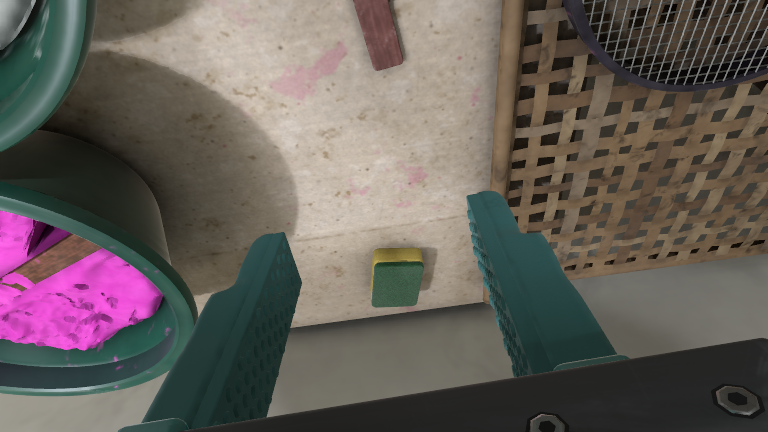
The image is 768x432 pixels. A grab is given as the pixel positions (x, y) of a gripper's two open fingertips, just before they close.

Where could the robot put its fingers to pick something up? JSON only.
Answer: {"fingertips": [[364, 273], [425, 271]]}

